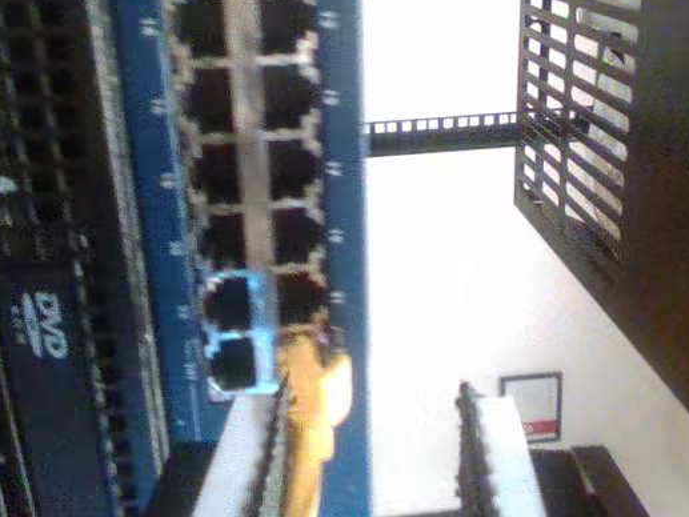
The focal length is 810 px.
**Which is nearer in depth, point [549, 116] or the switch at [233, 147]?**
the switch at [233, 147]

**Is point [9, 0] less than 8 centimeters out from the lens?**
nope

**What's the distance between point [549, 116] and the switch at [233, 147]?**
42.0 centimeters

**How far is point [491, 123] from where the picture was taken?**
96.7 centimeters

